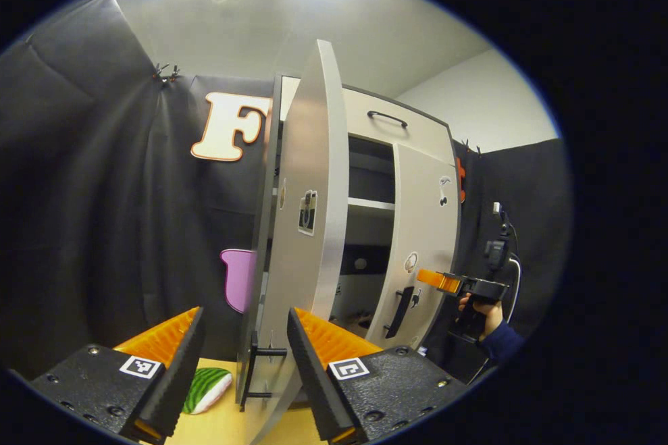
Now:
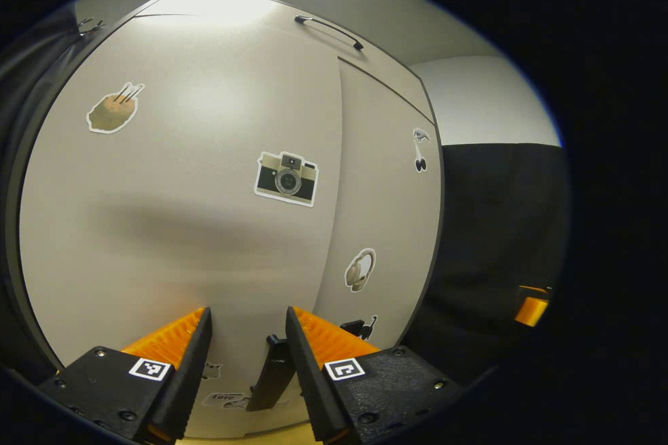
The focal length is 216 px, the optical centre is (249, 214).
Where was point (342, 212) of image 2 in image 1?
[391, 236]
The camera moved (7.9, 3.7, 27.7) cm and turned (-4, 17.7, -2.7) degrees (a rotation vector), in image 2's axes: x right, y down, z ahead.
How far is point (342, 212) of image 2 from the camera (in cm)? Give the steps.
In image 1: (391, 236)
Lens distortion: too large to triangulate
Depth by eye: about 20.1 cm
